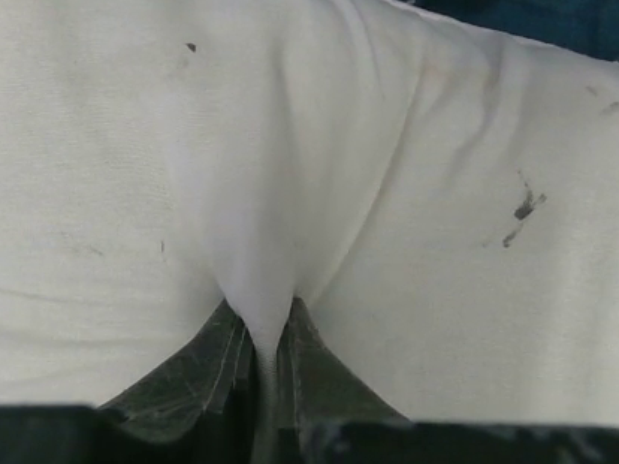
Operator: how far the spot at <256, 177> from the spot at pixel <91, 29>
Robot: Roughly 6.8 centimeters in a straight line.
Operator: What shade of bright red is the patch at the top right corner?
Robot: It isn't red; it's dark blue.
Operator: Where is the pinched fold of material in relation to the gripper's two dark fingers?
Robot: The pinched fold is between the two dark gripper fingers.
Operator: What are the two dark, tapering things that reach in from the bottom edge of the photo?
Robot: the gripper's fingers
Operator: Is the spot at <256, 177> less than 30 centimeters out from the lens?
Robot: Yes.
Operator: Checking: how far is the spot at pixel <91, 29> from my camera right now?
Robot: Close to 17.4 centimeters.
